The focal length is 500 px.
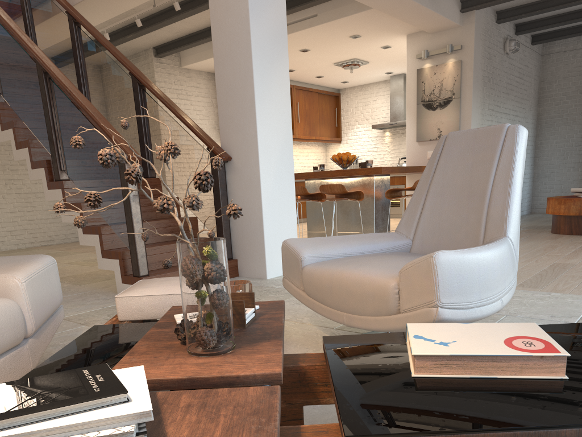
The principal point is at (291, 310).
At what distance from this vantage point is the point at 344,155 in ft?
19.6

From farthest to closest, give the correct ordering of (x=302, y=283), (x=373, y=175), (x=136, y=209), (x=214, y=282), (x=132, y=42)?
(x=132, y=42) > (x=373, y=175) > (x=136, y=209) > (x=302, y=283) > (x=214, y=282)

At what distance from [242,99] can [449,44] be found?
4.33 metres

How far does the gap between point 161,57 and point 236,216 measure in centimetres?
824

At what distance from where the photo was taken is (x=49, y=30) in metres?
5.52

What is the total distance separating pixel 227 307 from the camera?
119cm

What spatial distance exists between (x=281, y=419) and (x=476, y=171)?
1603 millimetres

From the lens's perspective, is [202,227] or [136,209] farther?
[202,227]

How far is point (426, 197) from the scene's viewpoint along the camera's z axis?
252cm

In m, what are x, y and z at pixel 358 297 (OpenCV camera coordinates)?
(0.27, -0.05, 1.99)

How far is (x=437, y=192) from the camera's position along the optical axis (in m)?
2.47

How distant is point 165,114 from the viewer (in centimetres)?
459

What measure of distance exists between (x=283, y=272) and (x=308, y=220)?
164 inches

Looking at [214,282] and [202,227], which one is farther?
[202,227]

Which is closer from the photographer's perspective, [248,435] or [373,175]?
[248,435]

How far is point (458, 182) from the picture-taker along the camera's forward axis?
2388 millimetres

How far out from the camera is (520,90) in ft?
27.4

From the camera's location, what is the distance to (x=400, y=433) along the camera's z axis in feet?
2.87

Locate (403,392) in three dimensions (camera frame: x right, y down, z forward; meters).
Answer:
(0.24, 0.17, 1.04)

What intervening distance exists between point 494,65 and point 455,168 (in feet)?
20.0

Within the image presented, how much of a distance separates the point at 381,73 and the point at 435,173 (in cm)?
827

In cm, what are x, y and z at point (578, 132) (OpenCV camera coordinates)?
(519, -322, 894)

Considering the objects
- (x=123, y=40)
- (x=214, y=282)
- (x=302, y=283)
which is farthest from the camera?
(x=123, y=40)
